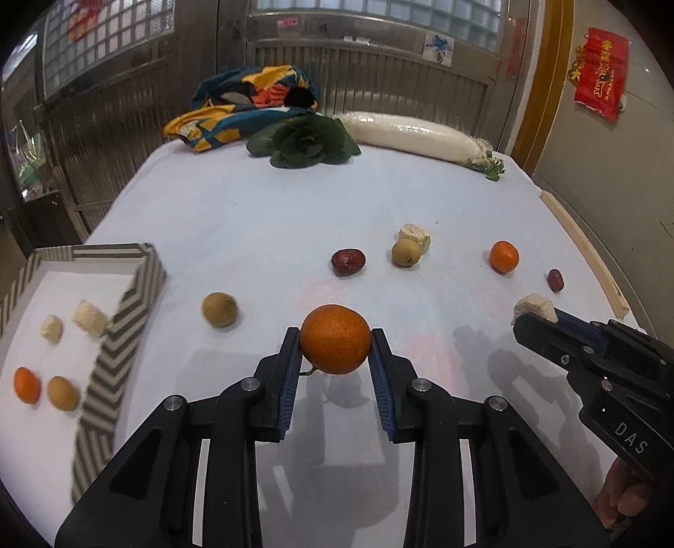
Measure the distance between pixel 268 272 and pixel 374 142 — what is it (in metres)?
0.350

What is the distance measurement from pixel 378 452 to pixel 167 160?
20.55 inches

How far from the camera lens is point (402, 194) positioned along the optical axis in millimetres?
318

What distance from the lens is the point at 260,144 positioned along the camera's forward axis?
358mm

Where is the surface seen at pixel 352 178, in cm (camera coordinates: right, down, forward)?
(2.6, -13.2, 33.5)

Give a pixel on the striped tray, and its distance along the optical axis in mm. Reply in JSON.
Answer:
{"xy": [122, 320], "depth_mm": 130}

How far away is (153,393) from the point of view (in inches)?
5.01

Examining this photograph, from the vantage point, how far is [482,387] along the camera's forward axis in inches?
5.93

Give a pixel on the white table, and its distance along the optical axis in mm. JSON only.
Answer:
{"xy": [261, 219], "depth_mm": 256}

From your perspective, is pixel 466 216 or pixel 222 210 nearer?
pixel 222 210

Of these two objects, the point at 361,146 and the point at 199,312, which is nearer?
the point at 199,312

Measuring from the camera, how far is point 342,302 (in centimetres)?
19.4

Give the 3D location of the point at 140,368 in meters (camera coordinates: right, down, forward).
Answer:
(-0.136, 0.065, 0.136)

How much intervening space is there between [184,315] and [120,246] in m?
0.090

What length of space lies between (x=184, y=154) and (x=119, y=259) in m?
0.308

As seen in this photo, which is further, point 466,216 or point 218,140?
point 218,140

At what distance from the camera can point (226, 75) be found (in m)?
0.418

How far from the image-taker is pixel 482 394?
5.77 inches

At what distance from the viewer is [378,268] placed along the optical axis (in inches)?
8.75
